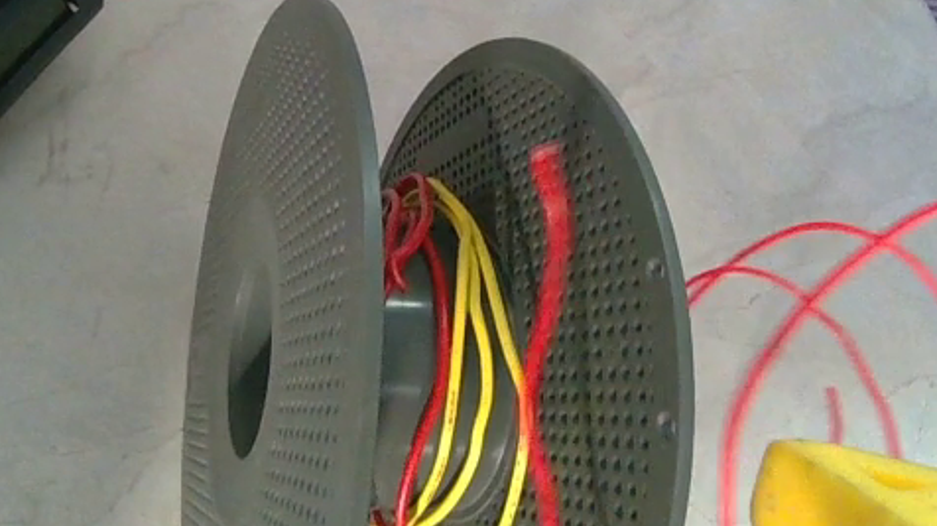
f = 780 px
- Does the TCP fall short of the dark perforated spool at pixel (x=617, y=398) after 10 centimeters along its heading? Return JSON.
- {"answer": false}
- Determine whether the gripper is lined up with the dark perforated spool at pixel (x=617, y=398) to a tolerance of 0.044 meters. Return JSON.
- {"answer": false}
